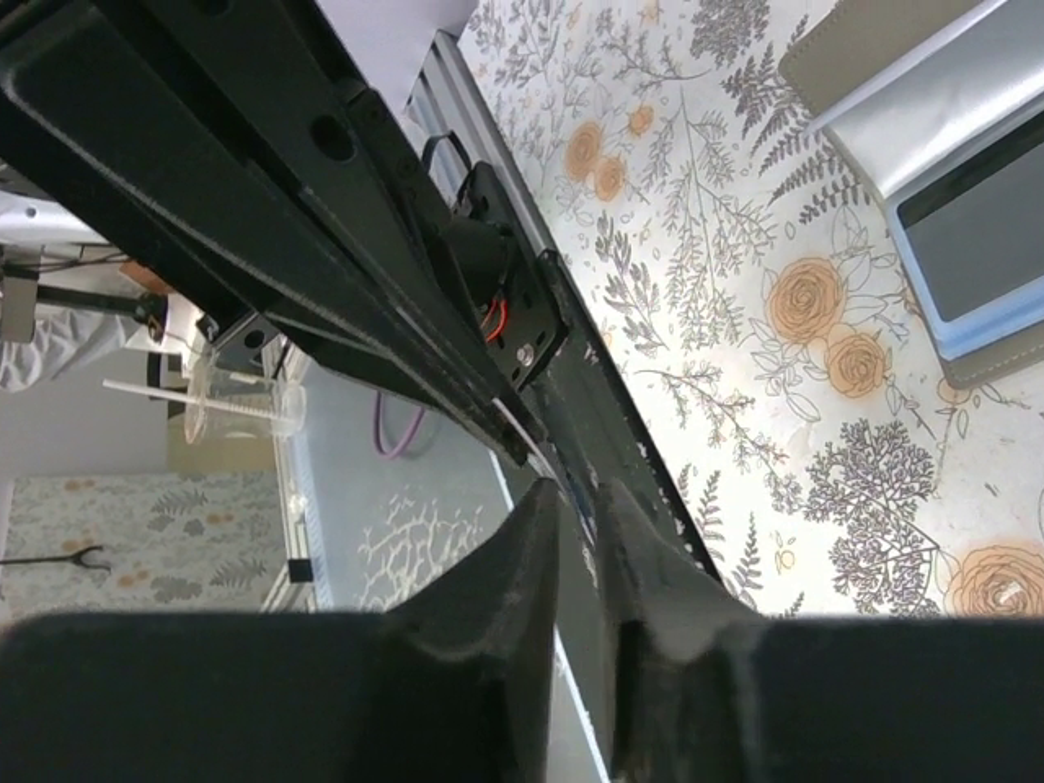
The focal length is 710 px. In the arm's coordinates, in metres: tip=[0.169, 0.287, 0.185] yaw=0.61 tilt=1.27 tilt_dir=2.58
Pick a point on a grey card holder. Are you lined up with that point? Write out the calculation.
Grey card holder: at (933, 77)
Going straight down, the gripper lands at: (966, 506)
Gap right in the picture ≈ 0.021 m (measured in the arm's xy plane; from this camera angle, the point appears left of the landing spot)
Gap up in the picture ≈ 0.150 m
Picture right, in the arm's axes = (cos(yaw), sin(yaw)) = (cos(0.61), sin(0.61)) = (0.820, 0.573)
Picture up, in the arm's axes = (-sin(yaw), cos(yaw)) = (-0.573, 0.820)
Move = gap right × picture right + gap up × picture up = 0.021 × (0.820, 0.573) + 0.150 × (-0.573, 0.820) = (-0.069, 0.135) m
Target = tip + move = (0.169, 0.287) + (-0.069, 0.135) = (0.100, 0.422) m
Length of the move = √((-0.069)² + 0.135²) = 0.152 m
Lined up (within 0.02 m)? 0.152 ≥ 0.02, so no
